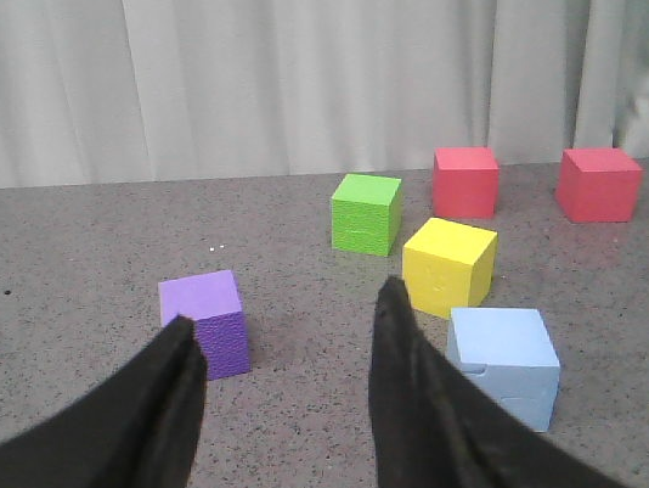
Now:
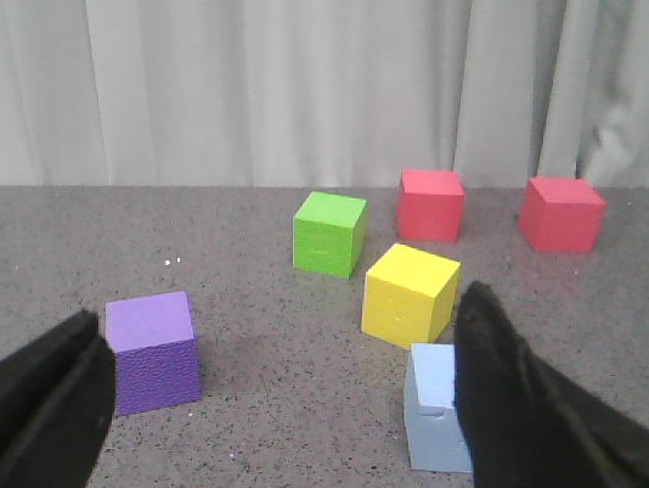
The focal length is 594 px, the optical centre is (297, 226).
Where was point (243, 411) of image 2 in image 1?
[292, 380]
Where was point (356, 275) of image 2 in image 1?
[394, 253]
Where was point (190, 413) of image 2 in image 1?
[241, 383]
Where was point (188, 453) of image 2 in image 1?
[242, 418]
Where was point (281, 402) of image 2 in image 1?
[327, 371]
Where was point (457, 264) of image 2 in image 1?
[494, 234]
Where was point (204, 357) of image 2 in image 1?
[252, 333]
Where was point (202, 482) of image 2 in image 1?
[256, 444]
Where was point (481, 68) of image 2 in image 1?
[511, 44]
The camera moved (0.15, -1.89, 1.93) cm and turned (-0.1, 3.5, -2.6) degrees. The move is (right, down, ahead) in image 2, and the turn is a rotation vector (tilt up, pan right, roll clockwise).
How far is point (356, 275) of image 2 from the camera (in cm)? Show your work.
In image 1: (394, 253)
Lens distortion: small
Corrected for the turn = (394, 253) rotated by (0.1, -3.5, 2.6) degrees = (356, 255)
Disparity in y = 255 - 275 = -20 px
Pixels from centre = 255 - 226 = 29 px
Depth = (focal length * move down - pixels from centre * move ahead) / disparity = (594 * (-1.89) - 29 * 1.93) / (-20) = (-1122.66 - 55.97) / (-20) = -1178.63 / (-20) = 58.9 cm
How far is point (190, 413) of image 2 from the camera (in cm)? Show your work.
In image 1: (241, 383)
Lens distortion: small
Corrected for the turn = (241, 383) rotated by (0.1, -3.5, 2.6) degrees = (197, 380)
Disparity in y = 380 - 413 = -33 px
Pixels from centre = 380 - 226 = 154 px
Depth = (focal length * move down - pixels from centre * move ahead) / disparity = (594 * (-1.89) - 154 * 1.93) / (-33) = (-1122.66 - 297.22) / (-33) = -1419.88 / (-33) = 43.0 cm
